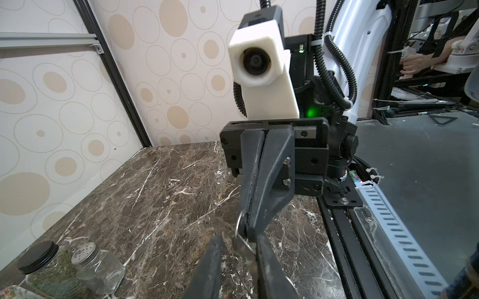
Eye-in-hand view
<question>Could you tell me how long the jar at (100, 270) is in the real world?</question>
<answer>Somewhere around 3.7 inches.</answer>
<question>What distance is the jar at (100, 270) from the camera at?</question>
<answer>Roughly 10.8 inches.</answer>
